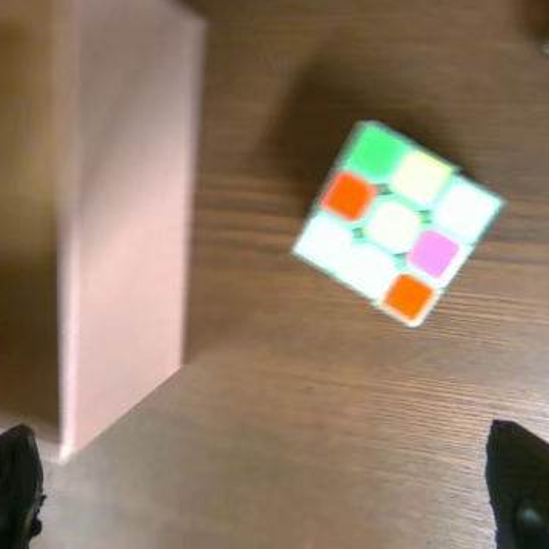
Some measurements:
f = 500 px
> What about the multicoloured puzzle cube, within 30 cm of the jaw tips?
Yep
